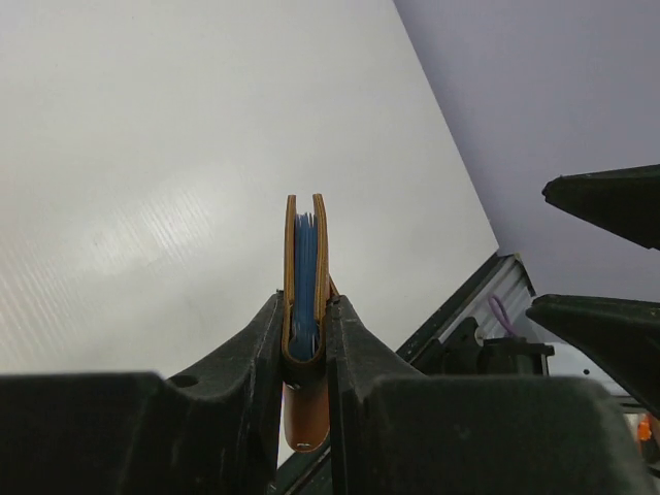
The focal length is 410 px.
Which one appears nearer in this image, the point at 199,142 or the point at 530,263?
the point at 199,142

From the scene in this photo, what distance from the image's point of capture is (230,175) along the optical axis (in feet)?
1.38

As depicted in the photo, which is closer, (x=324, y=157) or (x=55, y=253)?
(x=55, y=253)

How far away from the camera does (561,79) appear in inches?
23.51

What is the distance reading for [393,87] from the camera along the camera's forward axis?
2.074 ft

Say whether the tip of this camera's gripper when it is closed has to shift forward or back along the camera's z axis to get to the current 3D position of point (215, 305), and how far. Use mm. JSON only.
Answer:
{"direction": "forward", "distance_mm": 234}

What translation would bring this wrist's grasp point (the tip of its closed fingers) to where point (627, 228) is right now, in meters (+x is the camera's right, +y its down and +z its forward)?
(0.143, -0.030, 0.036)

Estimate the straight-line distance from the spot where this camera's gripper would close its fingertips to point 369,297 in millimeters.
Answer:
368

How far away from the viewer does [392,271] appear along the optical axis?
54.8 cm

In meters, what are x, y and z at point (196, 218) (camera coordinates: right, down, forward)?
(-0.132, -0.033, 0.389)

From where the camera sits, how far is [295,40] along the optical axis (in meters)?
0.52

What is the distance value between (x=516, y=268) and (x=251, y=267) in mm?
548

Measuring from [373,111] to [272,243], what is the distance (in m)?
0.28

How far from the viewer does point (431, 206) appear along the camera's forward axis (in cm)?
63.3

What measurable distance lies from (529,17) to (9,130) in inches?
26.08

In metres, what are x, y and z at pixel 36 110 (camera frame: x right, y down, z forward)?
(-0.240, -0.115, 0.323)

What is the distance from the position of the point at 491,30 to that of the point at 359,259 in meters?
0.44

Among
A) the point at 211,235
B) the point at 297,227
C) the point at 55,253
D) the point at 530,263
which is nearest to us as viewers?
the point at 297,227

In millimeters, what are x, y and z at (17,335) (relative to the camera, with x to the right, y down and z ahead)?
(-227, 60, 287)

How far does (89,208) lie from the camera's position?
333 millimetres

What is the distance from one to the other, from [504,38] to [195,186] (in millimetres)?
537

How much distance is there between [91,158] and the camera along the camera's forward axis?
0.34 meters

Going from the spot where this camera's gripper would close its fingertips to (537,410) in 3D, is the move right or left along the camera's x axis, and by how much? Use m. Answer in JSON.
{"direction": "right", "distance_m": 0.023}

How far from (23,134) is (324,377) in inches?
13.17

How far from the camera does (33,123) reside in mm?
319

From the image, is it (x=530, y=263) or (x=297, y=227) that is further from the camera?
(x=530, y=263)

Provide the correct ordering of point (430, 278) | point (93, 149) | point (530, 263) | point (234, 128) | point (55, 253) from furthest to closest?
point (530, 263), point (430, 278), point (234, 128), point (93, 149), point (55, 253)
